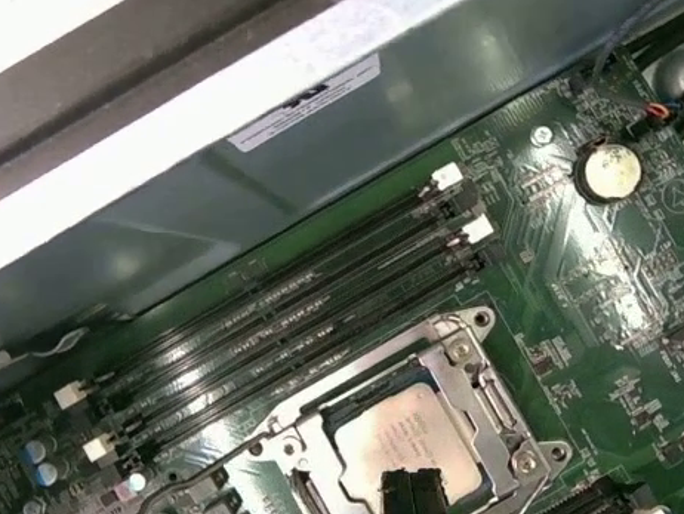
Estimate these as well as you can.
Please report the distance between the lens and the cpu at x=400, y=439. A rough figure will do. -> 8 inches
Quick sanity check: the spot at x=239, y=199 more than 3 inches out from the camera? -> Yep
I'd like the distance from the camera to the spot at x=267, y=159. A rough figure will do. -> 5 inches
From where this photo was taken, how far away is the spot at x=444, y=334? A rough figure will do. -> 8 inches
